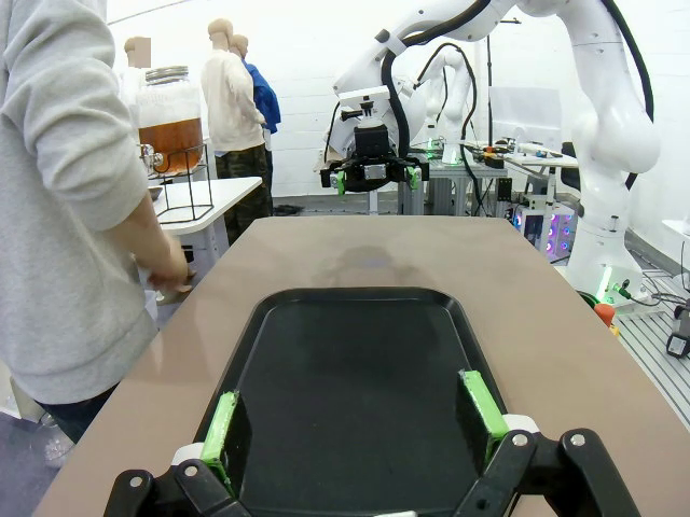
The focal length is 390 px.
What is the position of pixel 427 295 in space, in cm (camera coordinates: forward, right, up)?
(52.0, 10.6, -4.2)

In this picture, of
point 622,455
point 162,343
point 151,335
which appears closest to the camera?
point 622,455

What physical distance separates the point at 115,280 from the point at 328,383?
0.308 meters

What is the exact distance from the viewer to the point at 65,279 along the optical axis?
1.229 feet

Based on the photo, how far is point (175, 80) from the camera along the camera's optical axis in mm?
781

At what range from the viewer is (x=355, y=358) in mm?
418

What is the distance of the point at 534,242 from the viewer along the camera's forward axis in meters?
2.517

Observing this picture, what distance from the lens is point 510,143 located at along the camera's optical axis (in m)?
2.408

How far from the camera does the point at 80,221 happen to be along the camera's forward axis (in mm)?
382

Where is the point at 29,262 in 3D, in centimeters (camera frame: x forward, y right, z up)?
(33.3, -35.9, 0.3)

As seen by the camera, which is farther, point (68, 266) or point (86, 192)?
point (68, 266)

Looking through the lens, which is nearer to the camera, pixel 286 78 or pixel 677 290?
pixel 677 290

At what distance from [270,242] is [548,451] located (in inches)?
27.35

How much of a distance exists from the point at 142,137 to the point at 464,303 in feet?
2.485

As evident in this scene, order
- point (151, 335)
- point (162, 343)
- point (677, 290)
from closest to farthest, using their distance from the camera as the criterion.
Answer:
1. point (162, 343)
2. point (151, 335)
3. point (677, 290)

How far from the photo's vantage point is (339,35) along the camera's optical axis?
3352 mm

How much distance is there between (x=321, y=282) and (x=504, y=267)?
305mm

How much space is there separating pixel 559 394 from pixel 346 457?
0.222m

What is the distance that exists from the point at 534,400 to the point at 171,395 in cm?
36.5

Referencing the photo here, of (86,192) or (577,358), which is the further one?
(577,358)

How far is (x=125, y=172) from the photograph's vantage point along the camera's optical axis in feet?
1.117

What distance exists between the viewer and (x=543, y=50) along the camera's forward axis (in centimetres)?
327.4

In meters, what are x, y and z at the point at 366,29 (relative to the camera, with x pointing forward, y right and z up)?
(3.313, 0.167, 2.280)
